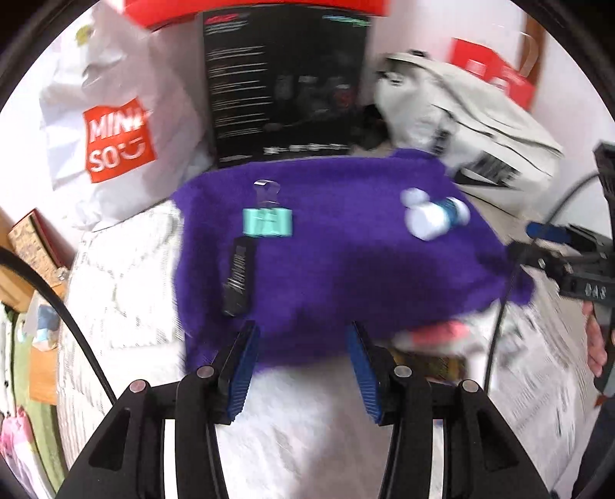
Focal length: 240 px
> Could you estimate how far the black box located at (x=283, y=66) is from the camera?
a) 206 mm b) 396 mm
a)
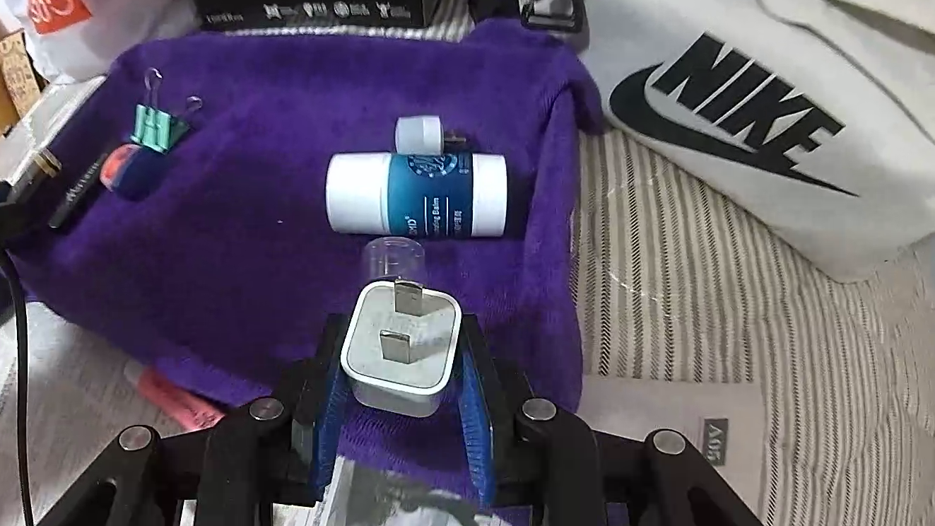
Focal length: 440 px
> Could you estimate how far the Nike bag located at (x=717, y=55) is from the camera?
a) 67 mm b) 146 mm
b)
